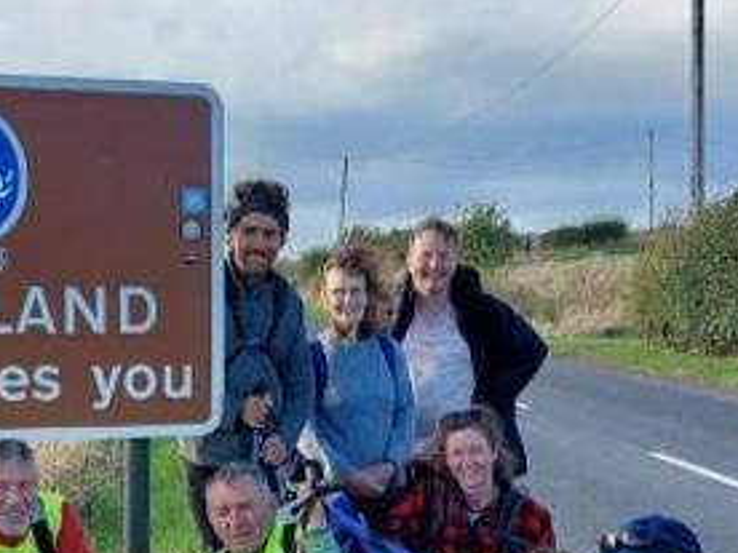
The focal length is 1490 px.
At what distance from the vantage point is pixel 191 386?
547 cm

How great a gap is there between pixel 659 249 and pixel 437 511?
2421 cm

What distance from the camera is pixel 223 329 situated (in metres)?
5.55

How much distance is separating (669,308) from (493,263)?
682 inches

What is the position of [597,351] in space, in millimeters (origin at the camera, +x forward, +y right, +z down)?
(29014, 4344, 1463)

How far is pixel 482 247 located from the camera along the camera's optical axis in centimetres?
4544

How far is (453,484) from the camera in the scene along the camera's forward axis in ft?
17.5

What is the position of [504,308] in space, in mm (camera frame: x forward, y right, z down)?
(6110, 539, 135)

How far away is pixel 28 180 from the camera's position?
521 centimetres

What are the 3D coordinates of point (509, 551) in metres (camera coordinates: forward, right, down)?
(5.24, 0.49, 0.97)

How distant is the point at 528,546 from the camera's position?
5.27 m

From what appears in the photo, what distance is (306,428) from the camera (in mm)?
5737

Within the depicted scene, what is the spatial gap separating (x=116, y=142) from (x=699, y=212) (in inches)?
914

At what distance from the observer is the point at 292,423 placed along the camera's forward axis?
5.68m

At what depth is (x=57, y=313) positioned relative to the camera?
5263 millimetres

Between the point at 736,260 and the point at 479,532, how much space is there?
21.2 meters
